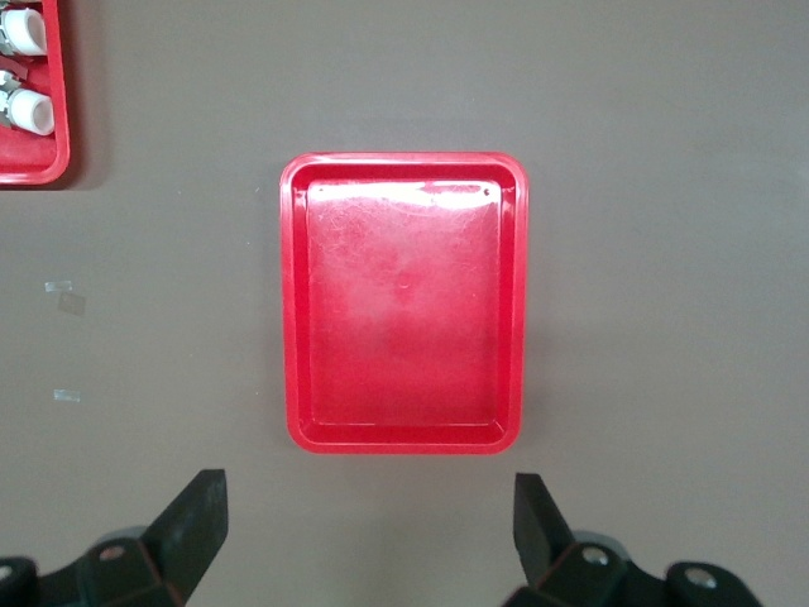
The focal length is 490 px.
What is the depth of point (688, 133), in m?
0.54
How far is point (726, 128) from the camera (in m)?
0.53
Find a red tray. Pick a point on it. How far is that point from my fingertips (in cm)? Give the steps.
Where the fingertips would meet: pixel (375, 483), depth: about 16.4 cm
Red tray: pixel (402, 245), depth: about 55.4 cm
Forward = object depth - fingertip depth = 55.4 - 16.4 = 39.0 cm
Right of the fingertips: about 0.5 cm
Down from the fingertips: about -12.7 cm
Total distance = sqrt(forward^2 + right^2 + down^2) = sqrt(39.0^2 + 0.5^2 + (-12.7)^2) = 41.0 cm
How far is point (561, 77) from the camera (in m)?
0.53
